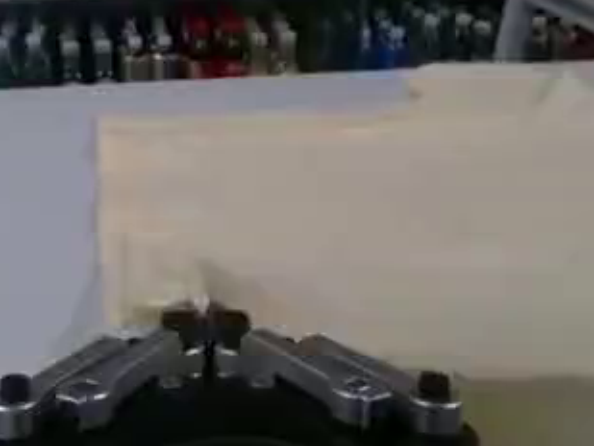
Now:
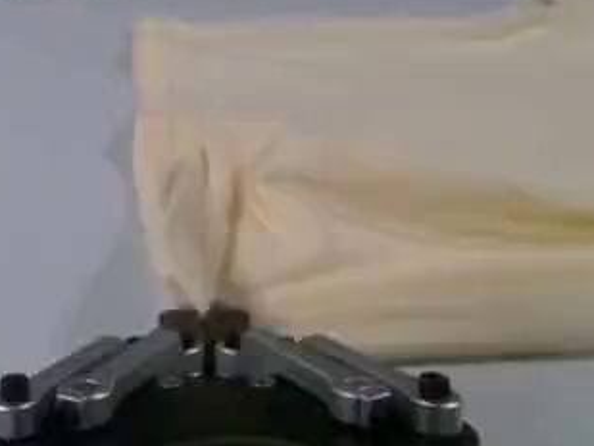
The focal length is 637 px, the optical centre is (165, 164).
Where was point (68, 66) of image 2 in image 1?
[45, 157]
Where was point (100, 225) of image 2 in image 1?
[70, 284]
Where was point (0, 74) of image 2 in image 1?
out of view
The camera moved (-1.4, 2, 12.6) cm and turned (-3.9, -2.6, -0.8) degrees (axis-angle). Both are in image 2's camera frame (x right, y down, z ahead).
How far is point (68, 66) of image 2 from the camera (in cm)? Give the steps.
In image 1: (45, 157)
Lens distortion: small
Corrected for the turn = (45, 157) rotated by (3.9, 2.6, 0.8) degrees = (75, 112)
Shift in y = 112 − 66 = 46 px
Pixels from centre = 112 − 164 = -52 px
Depth = (focal length × move down − pixels from centre × move ahead) ÷ shift = (637 × 2 − (-52) × 12.6) ÷ 46 = (1274 − (-655.2)) ÷ 46 = 1929.2 ÷ 46 = 41.9 cm
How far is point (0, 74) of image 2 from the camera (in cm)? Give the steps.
In image 1: out of view, so can't triangulate
Depth by eye ≈ 40.4 cm
